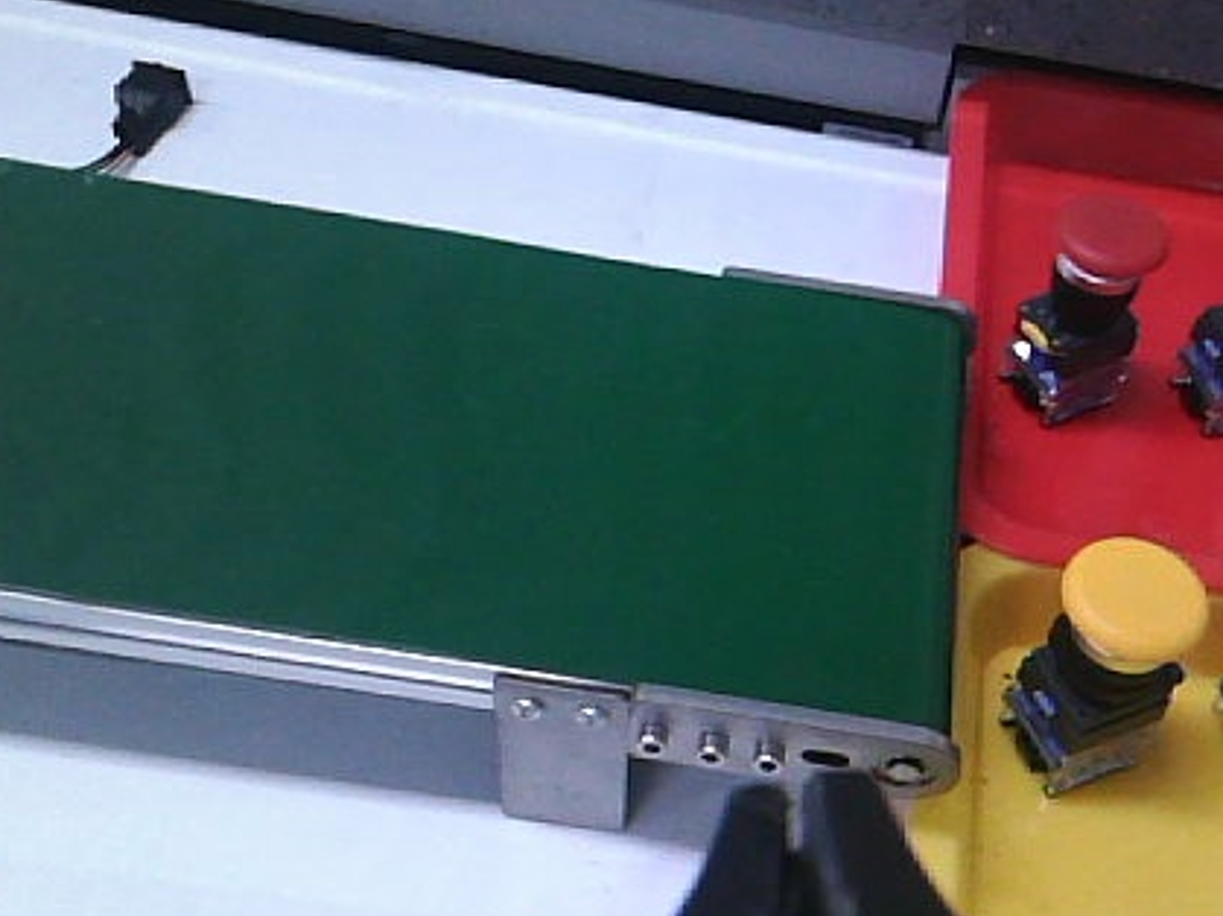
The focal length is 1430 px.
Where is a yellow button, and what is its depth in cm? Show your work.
Location: (1136, 605)
Edges: (1071, 623), (1199, 580)
Size in pixels = √((1199 - 1071)² + (623 - 580)²) = 135 px
Physical size ≈ 3.6 cm
Depth = focal length · physical size / size in pixels = 1430 · 3.6 / 135 = 38.1 cm
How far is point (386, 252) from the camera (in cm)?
42.5
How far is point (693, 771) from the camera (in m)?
0.406
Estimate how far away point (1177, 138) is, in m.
0.582
